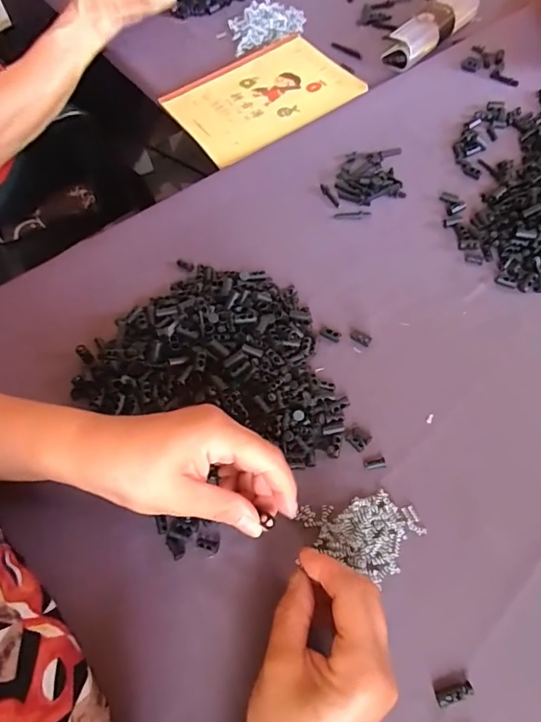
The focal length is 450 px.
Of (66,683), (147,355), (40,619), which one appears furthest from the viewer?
(147,355)

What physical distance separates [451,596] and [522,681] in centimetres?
6.5

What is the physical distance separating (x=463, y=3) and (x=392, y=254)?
1.453 feet

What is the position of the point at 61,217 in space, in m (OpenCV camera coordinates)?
(-0.339, -0.230, 0.781)

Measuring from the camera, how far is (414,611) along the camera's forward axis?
0.982 feet

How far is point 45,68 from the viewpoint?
580 mm

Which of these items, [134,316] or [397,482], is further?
[134,316]

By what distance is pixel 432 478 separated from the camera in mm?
340

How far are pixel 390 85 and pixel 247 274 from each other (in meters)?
0.341

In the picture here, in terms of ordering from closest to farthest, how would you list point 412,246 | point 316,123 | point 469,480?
point 469,480 → point 412,246 → point 316,123

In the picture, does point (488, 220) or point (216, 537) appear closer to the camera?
point (216, 537)

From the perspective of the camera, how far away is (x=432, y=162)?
0.497 metres

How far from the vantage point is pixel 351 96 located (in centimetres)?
56.5

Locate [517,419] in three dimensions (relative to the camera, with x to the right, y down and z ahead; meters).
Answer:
(0.208, 0.050, 0.357)

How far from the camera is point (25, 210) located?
0.761m

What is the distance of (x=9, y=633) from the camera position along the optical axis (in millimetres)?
249

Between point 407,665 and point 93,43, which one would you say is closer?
point 407,665

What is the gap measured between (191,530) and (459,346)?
0.899 feet

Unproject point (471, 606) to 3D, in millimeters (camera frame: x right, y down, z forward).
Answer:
(146, 177, 298)

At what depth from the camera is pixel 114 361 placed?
0.381 meters

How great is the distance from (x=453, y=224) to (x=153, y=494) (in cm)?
38.6

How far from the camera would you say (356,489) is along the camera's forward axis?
33.9 cm

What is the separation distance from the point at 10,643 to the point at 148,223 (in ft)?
1.232
